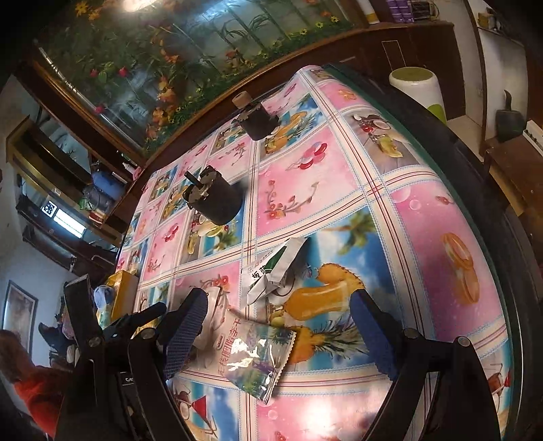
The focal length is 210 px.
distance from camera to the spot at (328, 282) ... 17 cm
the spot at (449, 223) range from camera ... 12 cm
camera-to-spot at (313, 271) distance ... 18 cm
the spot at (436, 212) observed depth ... 13 cm
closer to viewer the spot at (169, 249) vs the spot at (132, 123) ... the spot at (169, 249)
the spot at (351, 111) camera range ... 23 cm
